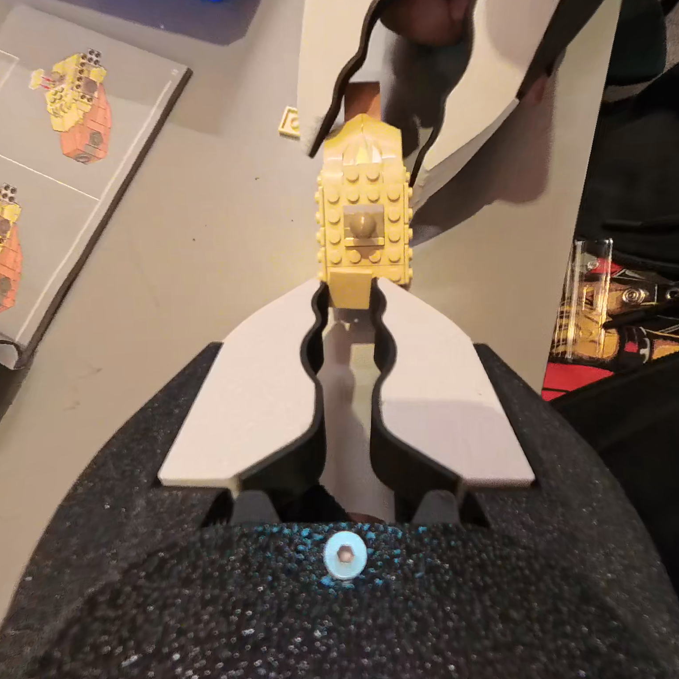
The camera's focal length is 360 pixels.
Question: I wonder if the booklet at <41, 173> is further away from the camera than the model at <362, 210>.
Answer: Yes.

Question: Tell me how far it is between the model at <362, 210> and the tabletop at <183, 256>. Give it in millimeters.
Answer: ~114 mm.

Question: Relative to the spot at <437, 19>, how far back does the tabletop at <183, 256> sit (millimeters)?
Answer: ~47 mm.

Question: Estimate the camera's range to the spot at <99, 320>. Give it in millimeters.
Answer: ~199 mm.

